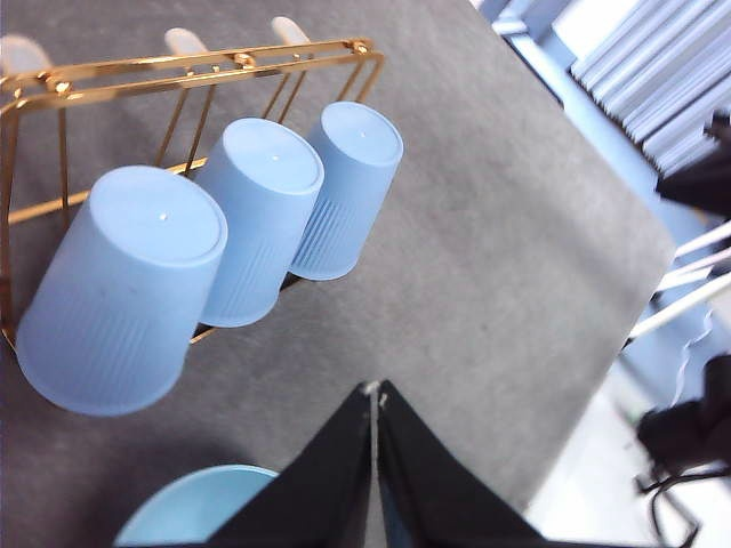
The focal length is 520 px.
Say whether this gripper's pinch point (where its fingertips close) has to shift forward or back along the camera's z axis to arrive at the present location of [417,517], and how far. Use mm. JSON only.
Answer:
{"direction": "back", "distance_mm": 51}

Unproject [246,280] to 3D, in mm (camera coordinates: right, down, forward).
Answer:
(-74, 3, 299)

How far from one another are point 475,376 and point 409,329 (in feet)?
0.251

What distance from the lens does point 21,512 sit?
0.265m

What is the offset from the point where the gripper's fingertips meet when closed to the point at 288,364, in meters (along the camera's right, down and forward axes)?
(-0.064, 0.037, 0.261)

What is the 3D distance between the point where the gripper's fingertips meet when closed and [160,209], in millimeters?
148

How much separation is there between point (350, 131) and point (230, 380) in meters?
0.185

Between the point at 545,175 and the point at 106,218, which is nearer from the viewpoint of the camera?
the point at 106,218

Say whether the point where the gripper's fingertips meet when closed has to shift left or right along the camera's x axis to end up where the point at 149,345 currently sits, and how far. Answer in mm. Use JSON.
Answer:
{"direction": "left", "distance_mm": 105}

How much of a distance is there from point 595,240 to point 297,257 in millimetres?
506

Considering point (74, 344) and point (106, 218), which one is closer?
point (106, 218)

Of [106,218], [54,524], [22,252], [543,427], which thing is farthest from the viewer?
[543,427]

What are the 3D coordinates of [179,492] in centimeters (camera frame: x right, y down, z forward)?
(-9.7, 11.0, 26.2)

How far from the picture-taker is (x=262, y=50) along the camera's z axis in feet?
0.901

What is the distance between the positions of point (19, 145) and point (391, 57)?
18.34 inches

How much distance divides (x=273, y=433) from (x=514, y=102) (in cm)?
66.4

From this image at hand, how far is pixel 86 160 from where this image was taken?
38.6 centimetres

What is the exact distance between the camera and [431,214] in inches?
22.23

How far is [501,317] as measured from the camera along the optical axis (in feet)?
1.758

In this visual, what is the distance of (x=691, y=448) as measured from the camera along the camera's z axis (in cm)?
48.0

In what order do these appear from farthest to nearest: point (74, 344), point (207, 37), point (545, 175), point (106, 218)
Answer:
point (545, 175) > point (207, 37) > point (74, 344) > point (106, 218)

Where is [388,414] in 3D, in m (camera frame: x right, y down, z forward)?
(0.003, 0.028, 0.103)

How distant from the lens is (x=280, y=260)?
0.992 feet

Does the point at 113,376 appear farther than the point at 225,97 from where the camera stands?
No

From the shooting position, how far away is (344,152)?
0.307m

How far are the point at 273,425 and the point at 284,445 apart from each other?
1.6 centimetres

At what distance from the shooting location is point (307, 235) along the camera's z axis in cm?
35.2
